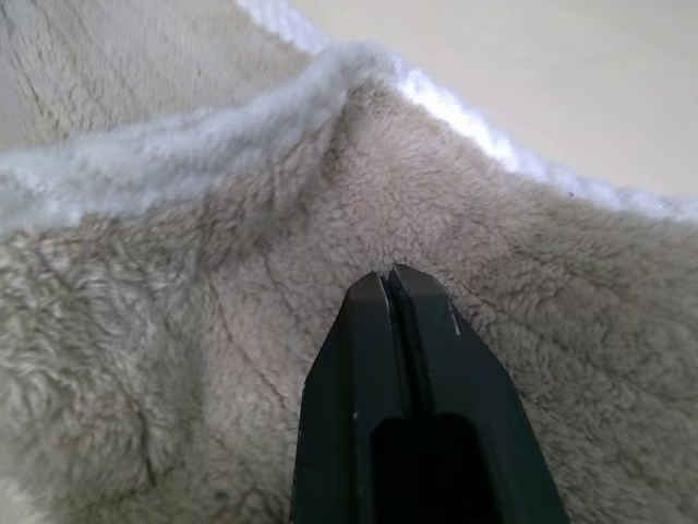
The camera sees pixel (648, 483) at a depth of 6.9 cm.
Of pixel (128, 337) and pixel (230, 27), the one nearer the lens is pixel (128, 337).
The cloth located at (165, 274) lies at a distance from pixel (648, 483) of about 8.9 cm.
